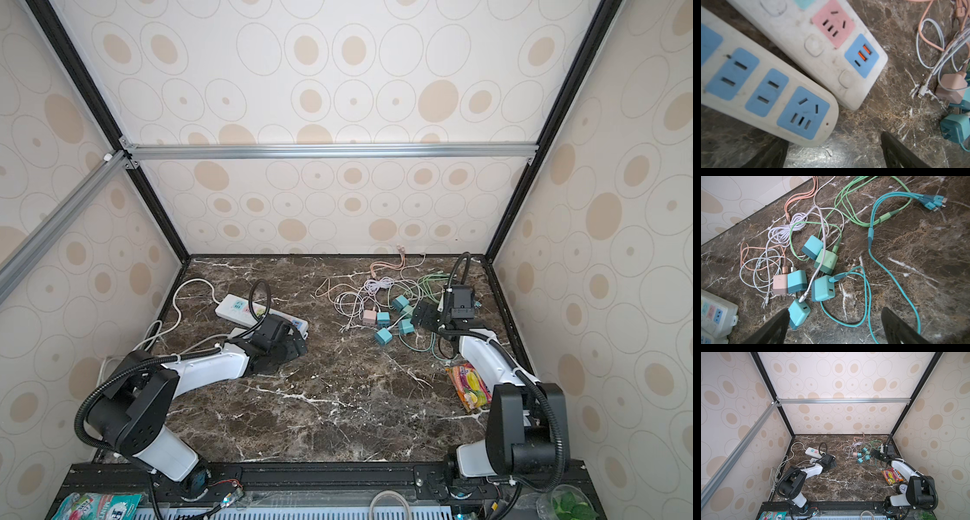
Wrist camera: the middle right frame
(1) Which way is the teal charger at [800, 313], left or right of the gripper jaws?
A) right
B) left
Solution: B) left
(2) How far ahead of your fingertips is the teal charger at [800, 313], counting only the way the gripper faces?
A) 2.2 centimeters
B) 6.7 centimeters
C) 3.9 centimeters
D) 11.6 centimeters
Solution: B) 6.7 centimeters
